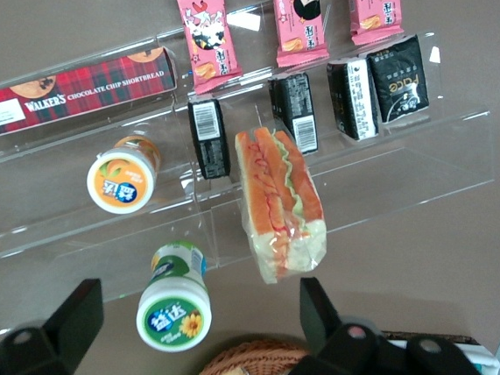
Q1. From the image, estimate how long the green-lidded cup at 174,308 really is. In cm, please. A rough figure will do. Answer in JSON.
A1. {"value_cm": 9}

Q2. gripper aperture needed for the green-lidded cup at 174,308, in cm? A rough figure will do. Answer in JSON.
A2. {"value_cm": 5}

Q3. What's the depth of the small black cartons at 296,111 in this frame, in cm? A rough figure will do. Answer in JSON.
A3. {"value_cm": 31}

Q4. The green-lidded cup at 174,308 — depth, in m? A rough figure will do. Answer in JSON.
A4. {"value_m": 0.25}

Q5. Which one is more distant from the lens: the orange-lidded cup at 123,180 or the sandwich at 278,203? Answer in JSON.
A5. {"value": "orange-lidded cup"}

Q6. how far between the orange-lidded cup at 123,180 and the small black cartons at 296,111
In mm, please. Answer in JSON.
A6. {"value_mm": 164}

